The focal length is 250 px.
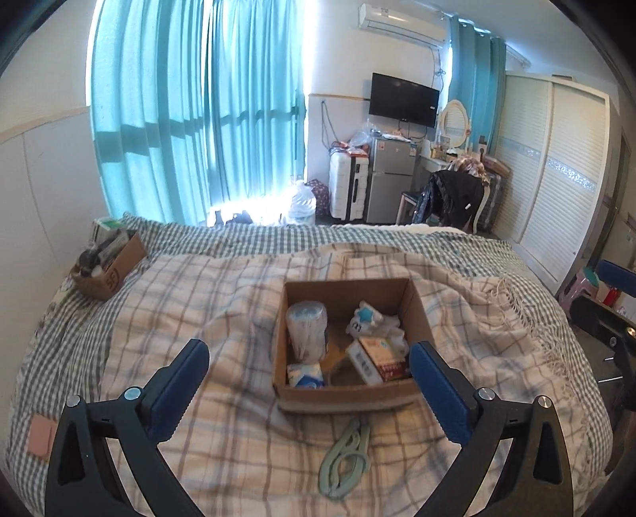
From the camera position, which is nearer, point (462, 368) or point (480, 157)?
point (462, 368)

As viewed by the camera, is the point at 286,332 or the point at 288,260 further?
the point at 288,260

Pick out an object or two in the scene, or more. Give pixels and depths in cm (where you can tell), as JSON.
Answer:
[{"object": "medicine carton", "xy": [378, 358], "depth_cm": 31.2}, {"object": "clear cotton swab jar", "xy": [307, 331]}, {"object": "cardboard box", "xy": [346, 392], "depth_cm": 26.2}, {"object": "pale green clip", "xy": [345, 465], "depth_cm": 25.9}, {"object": "blue star", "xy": [366, 317], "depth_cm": 39.8}, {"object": "blue tissue pack", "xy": [305, 375], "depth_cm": 35.5}]

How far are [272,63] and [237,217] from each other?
1547mm

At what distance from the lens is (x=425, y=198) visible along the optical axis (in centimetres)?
139.3

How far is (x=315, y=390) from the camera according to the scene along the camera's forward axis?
0.26 meters

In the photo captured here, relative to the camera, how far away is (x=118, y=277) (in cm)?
48.9

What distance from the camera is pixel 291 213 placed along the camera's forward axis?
1.81 metres

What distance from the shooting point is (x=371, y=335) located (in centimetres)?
39.6

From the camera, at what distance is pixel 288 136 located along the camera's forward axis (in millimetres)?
2122

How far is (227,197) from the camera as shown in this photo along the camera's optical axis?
237.1 cm

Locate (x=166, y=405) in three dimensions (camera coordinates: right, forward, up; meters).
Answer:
(-0.048, 0.064, -0.045)

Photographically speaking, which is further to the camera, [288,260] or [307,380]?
[288,260]

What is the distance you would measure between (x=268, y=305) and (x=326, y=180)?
2.11 meters

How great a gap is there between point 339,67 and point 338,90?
0.784 ft

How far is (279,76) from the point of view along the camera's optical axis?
1.73 meters

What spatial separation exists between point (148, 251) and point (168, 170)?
96.3 centimetres

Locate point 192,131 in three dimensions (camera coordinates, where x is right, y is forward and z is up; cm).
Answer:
(-89.5, 151.2, 108.6)
